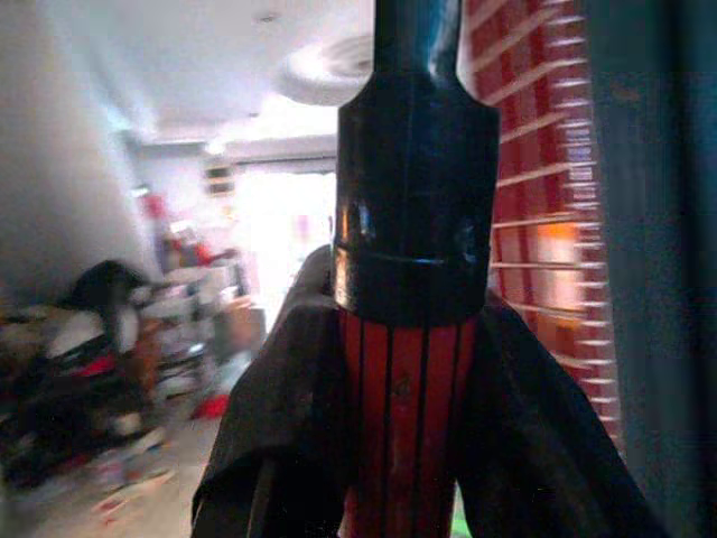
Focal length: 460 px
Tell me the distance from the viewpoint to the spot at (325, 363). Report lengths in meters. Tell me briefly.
0.061 m, roughly.

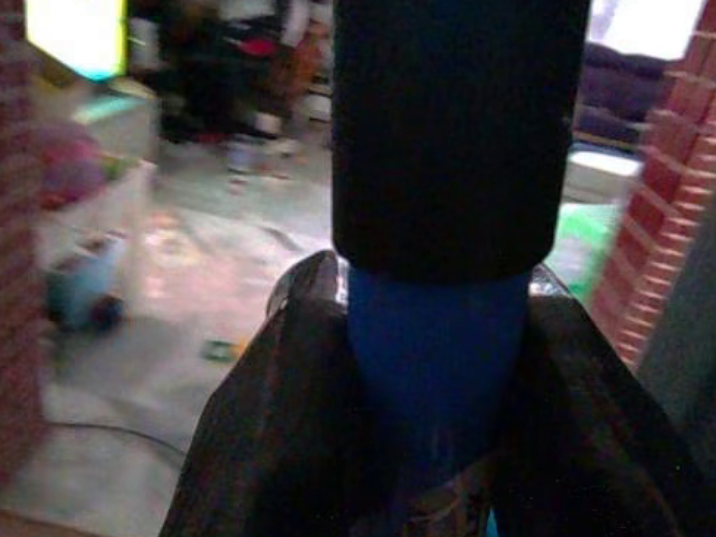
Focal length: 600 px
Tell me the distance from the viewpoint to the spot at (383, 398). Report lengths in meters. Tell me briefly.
0.068 m, roughly.

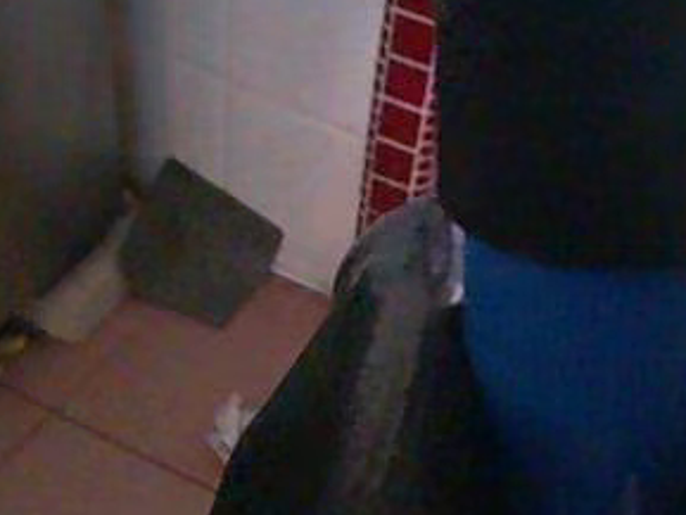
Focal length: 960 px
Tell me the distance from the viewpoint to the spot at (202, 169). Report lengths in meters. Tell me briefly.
1.136 m, roughly.

